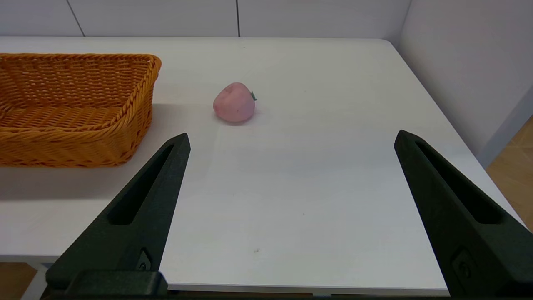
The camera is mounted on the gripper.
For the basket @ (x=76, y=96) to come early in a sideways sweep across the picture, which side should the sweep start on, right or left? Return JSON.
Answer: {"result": "left"}
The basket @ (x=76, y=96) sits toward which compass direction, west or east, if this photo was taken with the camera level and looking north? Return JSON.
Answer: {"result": "west"}
